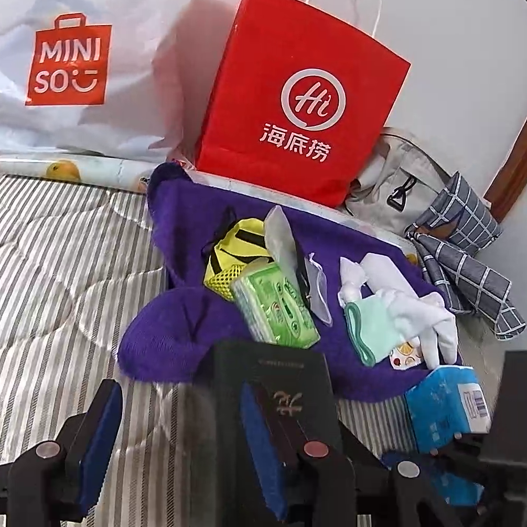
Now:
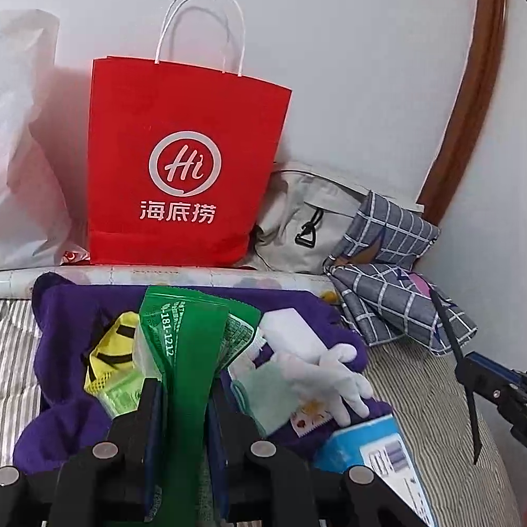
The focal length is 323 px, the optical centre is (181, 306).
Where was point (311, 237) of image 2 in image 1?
[401, 201]
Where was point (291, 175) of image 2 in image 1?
[393, 140]
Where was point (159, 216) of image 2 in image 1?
[278, 142]
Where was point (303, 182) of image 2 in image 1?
[403, 149]
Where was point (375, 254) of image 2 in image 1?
[450, 232]
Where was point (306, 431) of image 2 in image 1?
[400, 369]
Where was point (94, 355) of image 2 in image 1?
[218, 249]
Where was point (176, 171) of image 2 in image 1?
[305, 103]
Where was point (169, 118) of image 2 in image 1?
[308, 54]
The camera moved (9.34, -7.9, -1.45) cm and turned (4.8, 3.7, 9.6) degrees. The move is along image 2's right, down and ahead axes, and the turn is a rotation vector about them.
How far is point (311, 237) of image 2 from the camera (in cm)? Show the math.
Same point in image 1: (401, 201)
Lens distortion: too large to triangulate
Depth by eye ≈ 45.4 cm
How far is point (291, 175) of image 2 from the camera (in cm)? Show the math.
Same point in image 1: (393, 140)
Lens distortion: too large to triangulate
Depth by eye ≈ 41.0 cm
